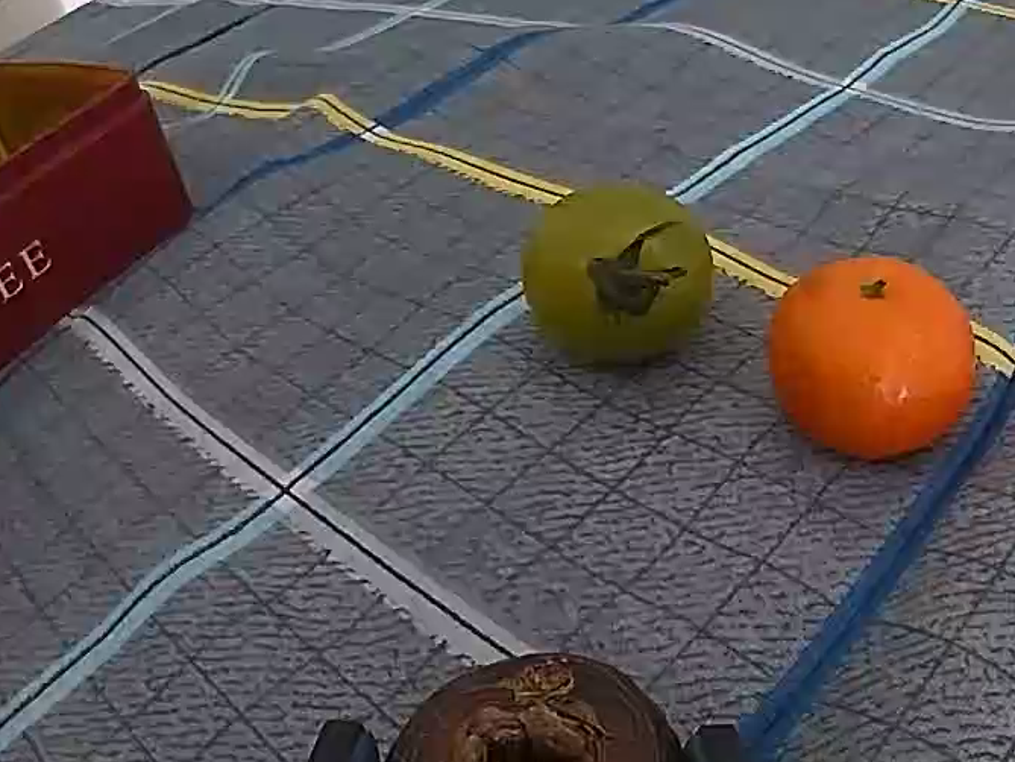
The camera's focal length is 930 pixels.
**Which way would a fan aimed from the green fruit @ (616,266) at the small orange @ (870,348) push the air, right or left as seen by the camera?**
right

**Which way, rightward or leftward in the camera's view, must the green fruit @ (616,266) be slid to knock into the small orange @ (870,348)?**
rightward

